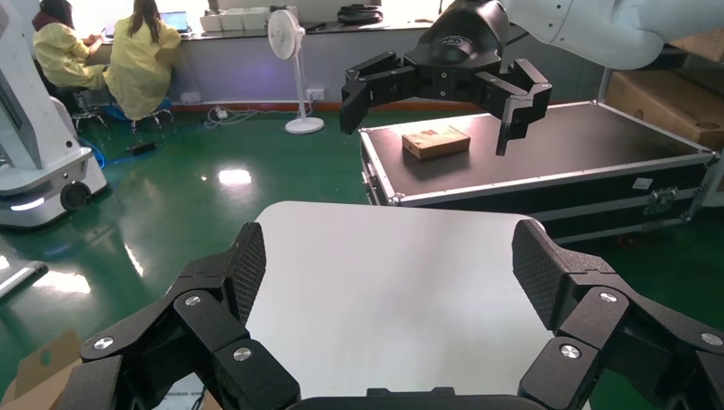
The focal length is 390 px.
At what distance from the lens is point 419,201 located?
1211mm

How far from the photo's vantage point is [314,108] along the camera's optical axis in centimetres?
383.3

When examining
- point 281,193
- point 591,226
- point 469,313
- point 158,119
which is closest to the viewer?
point 469,313

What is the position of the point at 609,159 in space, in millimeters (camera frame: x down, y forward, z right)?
(-168, 1438, 919)

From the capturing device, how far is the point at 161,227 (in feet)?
7.419

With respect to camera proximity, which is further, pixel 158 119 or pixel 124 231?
pixel 158 119

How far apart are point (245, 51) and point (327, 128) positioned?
1.030m

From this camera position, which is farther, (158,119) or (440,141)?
(158,119)

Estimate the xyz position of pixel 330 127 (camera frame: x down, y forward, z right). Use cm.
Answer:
(-71.4, 361.8, -29.4)

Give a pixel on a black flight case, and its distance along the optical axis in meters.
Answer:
(537, 155), 1.458 meters

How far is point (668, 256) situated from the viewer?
6.167ft

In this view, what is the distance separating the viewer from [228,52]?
3619 mm

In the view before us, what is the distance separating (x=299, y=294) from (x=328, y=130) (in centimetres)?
302.8

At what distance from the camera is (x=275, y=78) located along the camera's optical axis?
12.226 feet

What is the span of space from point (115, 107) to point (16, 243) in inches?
87.74

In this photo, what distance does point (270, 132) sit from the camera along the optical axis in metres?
3.472

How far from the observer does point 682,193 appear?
57.06 inches

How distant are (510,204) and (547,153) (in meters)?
0.322
